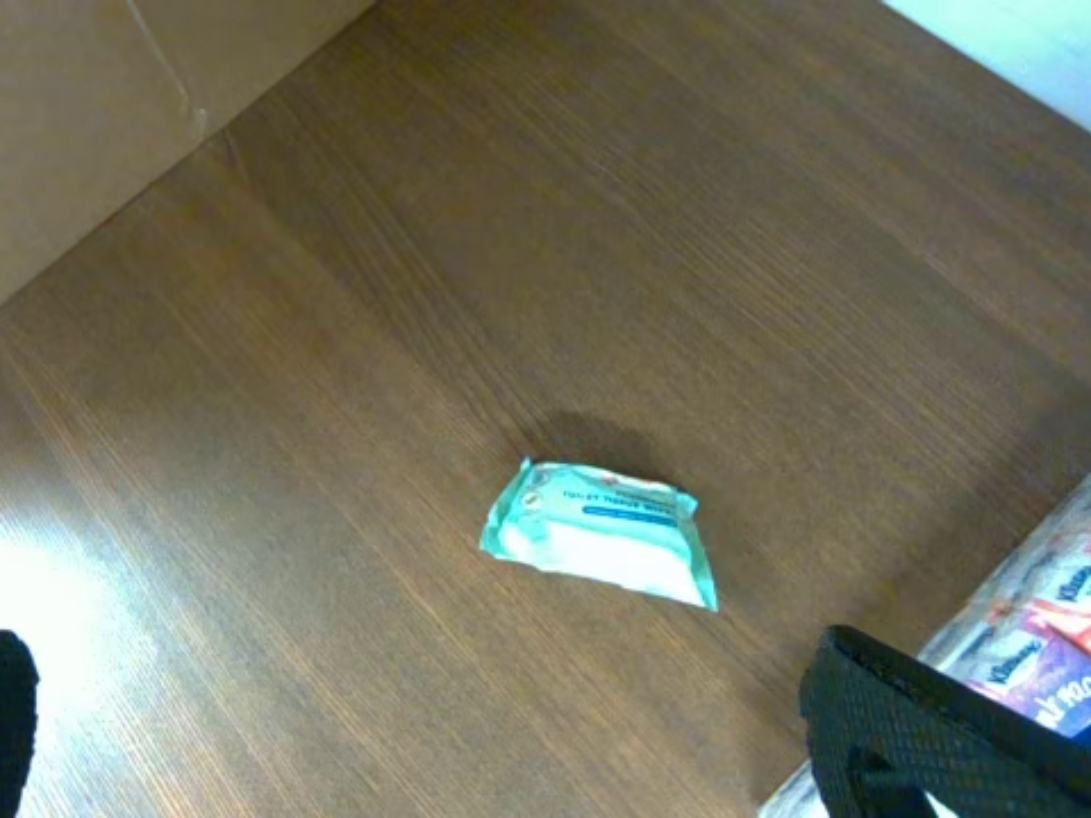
1. Give me the width of the teal wipes packet, please.
0.057 m
2. longest dimension the teal wipes packet
0.112 m
3. Find the distance between the teal wipes packet and the camera.
0.388 m
